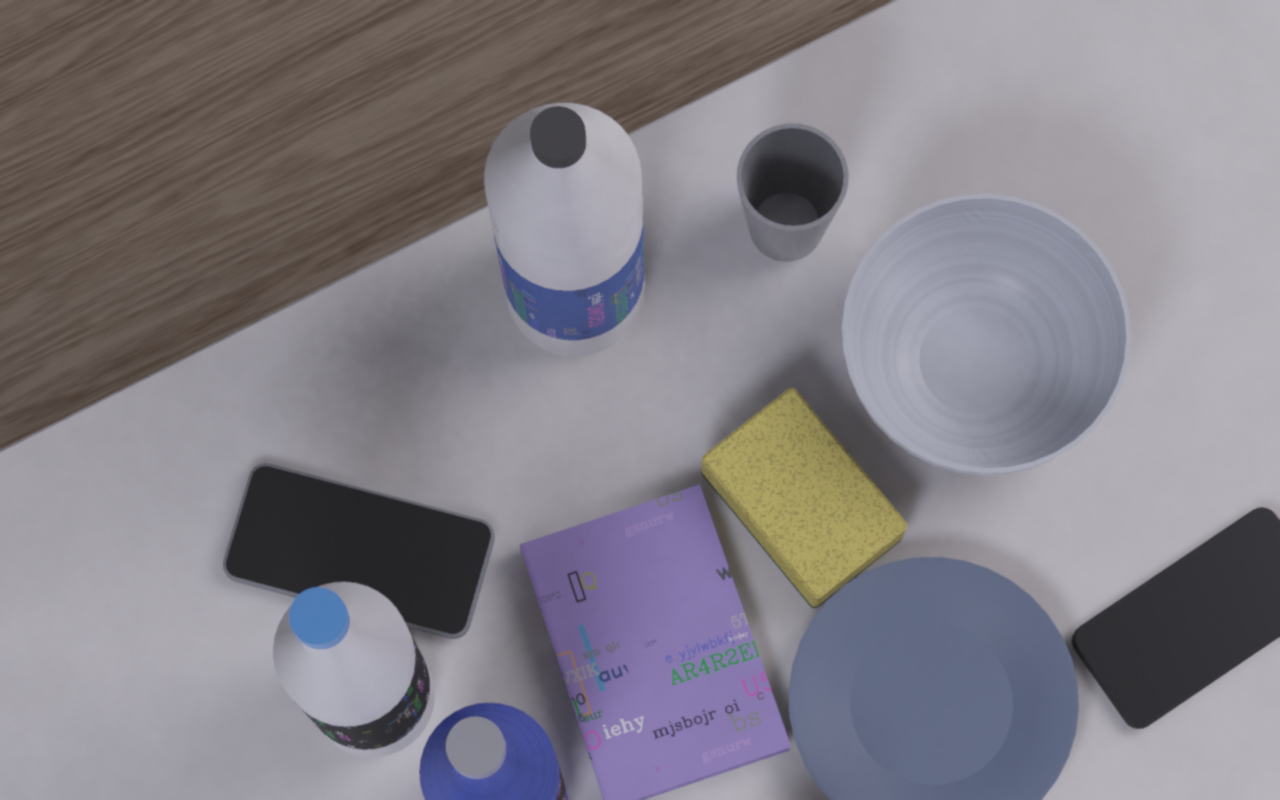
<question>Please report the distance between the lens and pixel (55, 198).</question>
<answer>2.81 m</answer>
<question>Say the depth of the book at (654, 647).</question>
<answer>1.84 m</answer>
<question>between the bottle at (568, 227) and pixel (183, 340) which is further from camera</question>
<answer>Pixel (183, 340)</answer>
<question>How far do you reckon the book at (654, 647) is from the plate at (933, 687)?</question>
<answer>0.17 m</answer>
